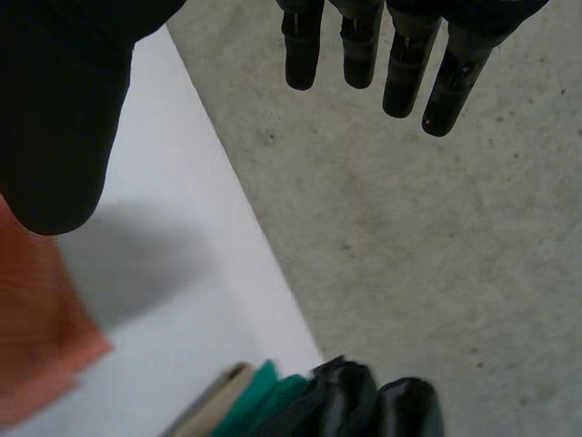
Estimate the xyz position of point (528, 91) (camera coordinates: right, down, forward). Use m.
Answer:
(0.313, -0.161, 0.460)

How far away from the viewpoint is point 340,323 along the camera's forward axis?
0.550m

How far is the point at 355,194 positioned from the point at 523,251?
0.780 ft

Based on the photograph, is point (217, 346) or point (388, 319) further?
point (388, 319)

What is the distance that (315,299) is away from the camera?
1.827ft

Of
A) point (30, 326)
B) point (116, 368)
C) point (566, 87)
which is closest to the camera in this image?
point (30, 326)

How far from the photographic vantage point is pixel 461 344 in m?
0.509

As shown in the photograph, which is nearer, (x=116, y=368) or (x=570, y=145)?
(x=116, y=368)

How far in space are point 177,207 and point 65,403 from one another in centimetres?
20.8

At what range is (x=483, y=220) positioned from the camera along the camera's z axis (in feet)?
1.599

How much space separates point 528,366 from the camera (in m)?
0.489

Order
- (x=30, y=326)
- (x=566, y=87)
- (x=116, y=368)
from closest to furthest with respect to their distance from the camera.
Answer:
(x=30, y=326)
(x=116, y=368)
(x=566, y=87)

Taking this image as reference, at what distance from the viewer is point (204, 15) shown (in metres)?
0.559

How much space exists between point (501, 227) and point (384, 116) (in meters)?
0.220

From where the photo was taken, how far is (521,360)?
491 mm

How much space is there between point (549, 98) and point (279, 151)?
36.5 cm

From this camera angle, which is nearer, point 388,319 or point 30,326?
point 30,326

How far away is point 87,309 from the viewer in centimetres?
21.3

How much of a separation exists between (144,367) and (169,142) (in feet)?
0.833

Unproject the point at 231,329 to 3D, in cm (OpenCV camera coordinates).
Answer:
(-5.5, 11.1, 34.9)

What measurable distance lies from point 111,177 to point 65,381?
156 millimetres

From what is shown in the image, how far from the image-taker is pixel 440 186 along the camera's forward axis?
19.57 inches

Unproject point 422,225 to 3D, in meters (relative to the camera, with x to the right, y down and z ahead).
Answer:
(0.191, 0.014, 0.508)
